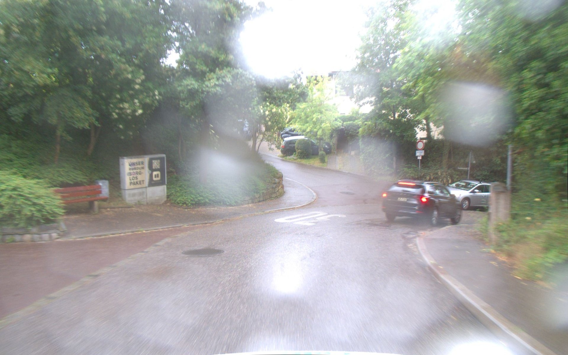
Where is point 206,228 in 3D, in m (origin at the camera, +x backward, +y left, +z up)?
(-12.89, 2.23, -1.39)

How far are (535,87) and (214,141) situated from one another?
15005 millimetres

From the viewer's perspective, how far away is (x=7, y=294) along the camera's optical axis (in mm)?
5960

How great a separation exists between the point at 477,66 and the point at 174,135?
43.0 feet

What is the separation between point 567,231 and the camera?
21.0ft

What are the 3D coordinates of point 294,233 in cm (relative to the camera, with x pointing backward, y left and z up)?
(-1231, -15, -145)

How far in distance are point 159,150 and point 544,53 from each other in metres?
15.6

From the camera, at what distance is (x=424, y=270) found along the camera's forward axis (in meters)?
7.83

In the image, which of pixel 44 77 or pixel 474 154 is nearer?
pixel 44 77

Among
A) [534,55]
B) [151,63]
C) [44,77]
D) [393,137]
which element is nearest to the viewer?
[534,55]

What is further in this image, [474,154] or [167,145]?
[474,154]

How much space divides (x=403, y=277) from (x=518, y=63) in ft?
12.2

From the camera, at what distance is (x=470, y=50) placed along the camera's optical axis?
9.61 metres

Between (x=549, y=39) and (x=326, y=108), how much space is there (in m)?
31.6

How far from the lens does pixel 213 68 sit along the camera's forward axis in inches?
576

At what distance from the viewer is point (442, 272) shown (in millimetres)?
7301

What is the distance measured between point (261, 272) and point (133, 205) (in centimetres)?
905

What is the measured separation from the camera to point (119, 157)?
17.8 meters

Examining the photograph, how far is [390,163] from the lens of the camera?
32435 mm

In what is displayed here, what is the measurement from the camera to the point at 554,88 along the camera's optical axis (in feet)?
22.3

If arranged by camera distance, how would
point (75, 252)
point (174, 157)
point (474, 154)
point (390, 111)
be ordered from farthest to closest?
1. point (390, 111)
2. point (474, 154)
3. point (174, 157)
4. point (75, 252)

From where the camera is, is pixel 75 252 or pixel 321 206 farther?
pixel 321 206

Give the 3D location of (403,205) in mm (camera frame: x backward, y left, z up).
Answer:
(-15722, -3786, -975)
